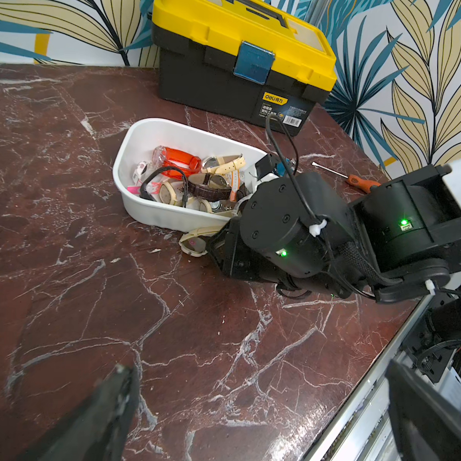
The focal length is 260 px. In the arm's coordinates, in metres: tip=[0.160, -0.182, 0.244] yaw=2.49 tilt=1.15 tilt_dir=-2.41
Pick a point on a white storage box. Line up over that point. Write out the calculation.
White storage box: at (148, 211)
Where the gripper would land: (172, 415)
Gap right in the image ≈ -0.078 m
Gap up in the image ≈ 0.200 m
Image right, in the arm's axes = (cos(yaw), sin(yaw)) = (cos(2.49), sin(2.49)) = (-0.795, 0.606)
Image up, in the arm's axes = (-sin(yaw), cos(yaw)) = (-0.606, -0.795)
Move = gap right * image right + gap up * image up = -0.078 * (-0.795, 0.606) + 0.200 * (-0.606, -0.795) = (-0.059, -0.206) m
New position = tip + move = (0.160, -0.182) + (-0.059, -0.206) = (0.101, -0.388) m
Length of the move = sqrt((-0.059)^2 + (-0.206)^2) = 0.214 m
Lined up before the move (within 0.02 m)? 0.214 >= 0.02, so no
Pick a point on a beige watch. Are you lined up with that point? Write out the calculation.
Beige watch: at (193, 244)
Where the gripper would land: (172, 415)
Gap right in the image ≈ -0.012 m, ignoring height (the point only appears right of the landing spot because of the viewpoint)
Gap up in the image ≈ 0.194 m
Image right, in the arm's axes = (cos(yaw), sin(yaw)) = (cos(2.49), sin(2.49)) = (-0.795, 0.606)
Image up, in the arm's axes = (-sin(yaw), cos(yaw)) = (-0.606, -0.795)
Move = gap right * image right + gap up * image up = -0.012 * (-0.795, 0.606) + 0.194 * (-0.606, -0.795) = (-0.108, -0.162) m
New position = tip + move = (0.160, -0.182) + (-0.108, -0.162) = (0.052, -0.344) m
Length of the move = sqrt((-0.108)^2 + (-0.162)^2) = 0.195 m
Lined up (within 0.02 m)? 0.195 >= 0.02, so no
